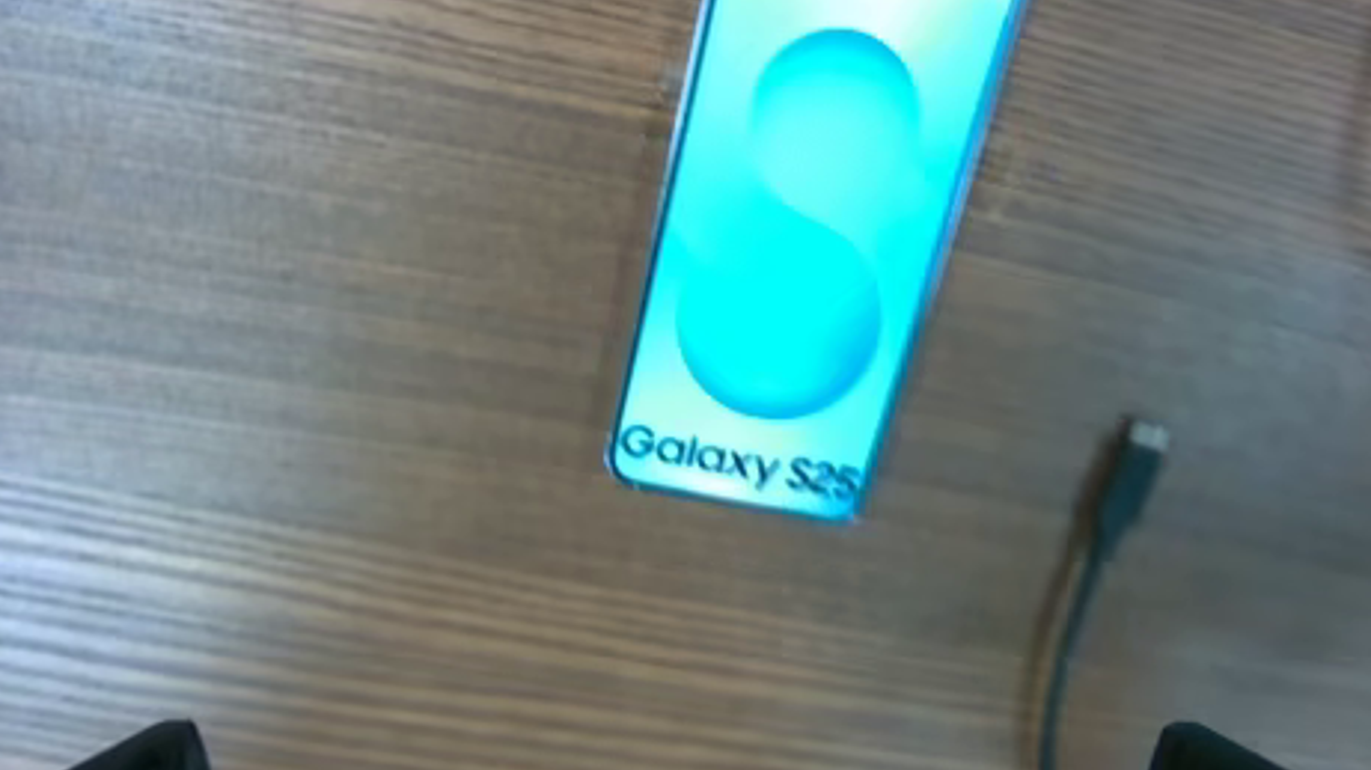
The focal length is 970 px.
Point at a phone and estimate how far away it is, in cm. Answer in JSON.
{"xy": [860, 4], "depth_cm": 21.6}
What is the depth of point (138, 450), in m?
0.248
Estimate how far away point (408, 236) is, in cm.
23.5
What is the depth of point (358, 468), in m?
0.254
